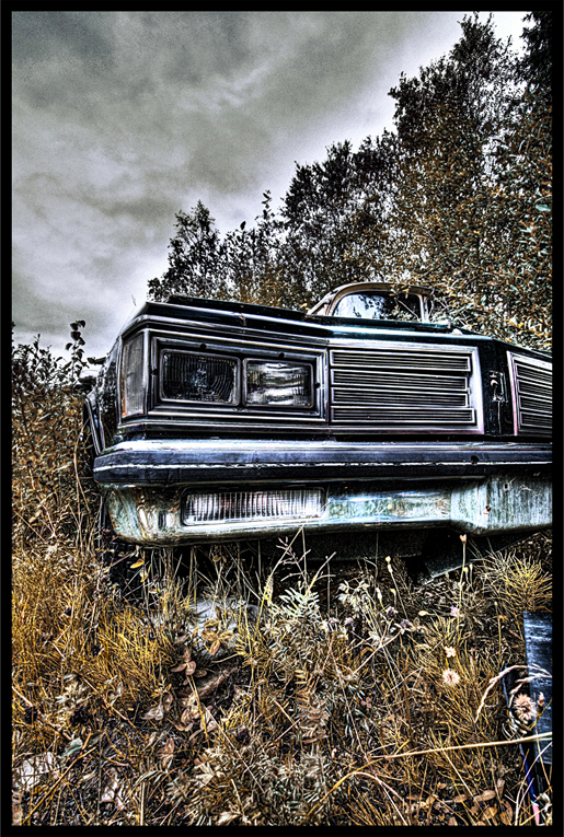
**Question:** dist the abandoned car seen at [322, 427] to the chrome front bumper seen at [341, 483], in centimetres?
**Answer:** 15.1 cm

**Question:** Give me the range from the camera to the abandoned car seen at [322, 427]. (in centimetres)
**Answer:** 116.9 cm

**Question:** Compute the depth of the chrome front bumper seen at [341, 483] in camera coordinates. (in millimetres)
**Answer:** 1104 mm

